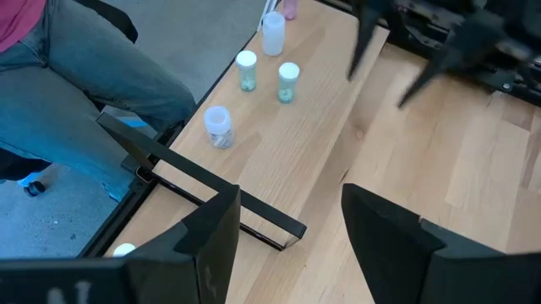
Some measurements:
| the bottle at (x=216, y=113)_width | 2.9 cm |
